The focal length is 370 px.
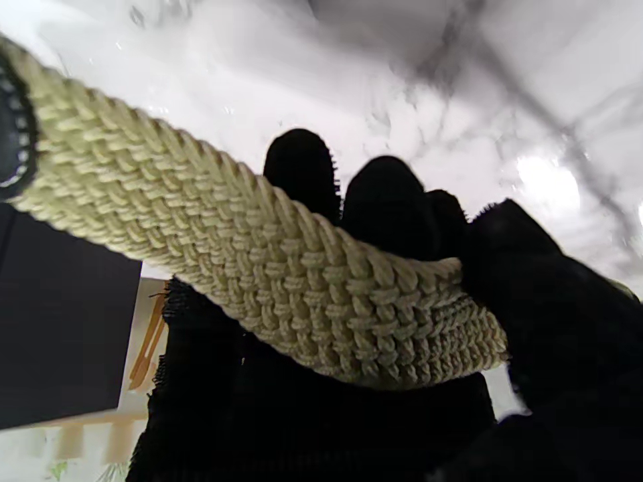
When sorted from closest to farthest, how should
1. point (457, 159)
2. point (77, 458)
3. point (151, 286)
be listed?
1. point (457, 159)
2. point (77, 458)
3. point (151, 286)

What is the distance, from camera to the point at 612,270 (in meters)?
0.451

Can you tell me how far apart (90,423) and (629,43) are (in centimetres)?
64.7

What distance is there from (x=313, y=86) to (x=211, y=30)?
0.149ft

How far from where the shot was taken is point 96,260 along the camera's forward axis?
25.0cm

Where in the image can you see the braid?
(280, 267)

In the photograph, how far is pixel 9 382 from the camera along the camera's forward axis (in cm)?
17.6

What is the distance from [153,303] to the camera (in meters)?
0.608

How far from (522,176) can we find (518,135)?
0.050 meters

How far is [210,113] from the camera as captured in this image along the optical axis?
7.31 inches

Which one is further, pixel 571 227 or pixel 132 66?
pixel 571 227

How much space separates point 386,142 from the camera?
0.202 m

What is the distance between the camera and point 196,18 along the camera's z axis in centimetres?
13.6

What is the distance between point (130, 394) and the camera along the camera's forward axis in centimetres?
54.3

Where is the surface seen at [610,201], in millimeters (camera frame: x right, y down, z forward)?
(222, -30, 261)

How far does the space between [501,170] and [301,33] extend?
0.502ft

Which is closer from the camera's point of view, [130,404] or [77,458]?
[77,458]

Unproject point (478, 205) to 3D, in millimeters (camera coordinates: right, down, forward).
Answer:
(123, -27, 276)
